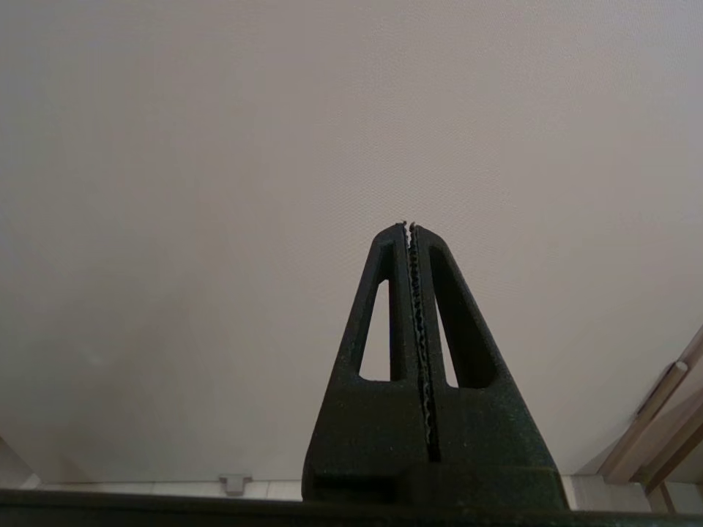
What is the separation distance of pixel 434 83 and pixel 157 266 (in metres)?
0.297

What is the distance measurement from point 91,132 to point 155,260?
5.12 inches

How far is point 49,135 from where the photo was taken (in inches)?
14.03

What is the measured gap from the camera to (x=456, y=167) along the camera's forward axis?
0.343 metres

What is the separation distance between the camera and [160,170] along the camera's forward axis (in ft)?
1.209

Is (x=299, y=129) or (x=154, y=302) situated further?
(x=154, y=302)

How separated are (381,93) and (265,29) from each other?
0.270 ft

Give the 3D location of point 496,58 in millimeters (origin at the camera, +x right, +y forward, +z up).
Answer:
(89, 289, 126)

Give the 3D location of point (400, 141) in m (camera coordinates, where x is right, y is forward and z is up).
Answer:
(0.035, 0.334, 0.086)

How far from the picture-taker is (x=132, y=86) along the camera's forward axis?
1.061 feet

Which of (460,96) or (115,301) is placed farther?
(115,301)

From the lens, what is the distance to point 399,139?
332 millimetres

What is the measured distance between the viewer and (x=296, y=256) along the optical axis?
16.50 inches

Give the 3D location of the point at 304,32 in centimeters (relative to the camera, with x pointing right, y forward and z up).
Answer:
(-2.9, 29.2, 14.2)

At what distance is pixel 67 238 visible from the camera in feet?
1.403

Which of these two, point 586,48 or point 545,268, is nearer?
point 586,48

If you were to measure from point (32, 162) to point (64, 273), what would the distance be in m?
0.127

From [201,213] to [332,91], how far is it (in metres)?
0.156

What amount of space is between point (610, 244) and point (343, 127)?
9.33 inches

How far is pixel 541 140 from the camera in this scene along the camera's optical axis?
32.2 centimetres

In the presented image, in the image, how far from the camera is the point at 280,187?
1.211 ft
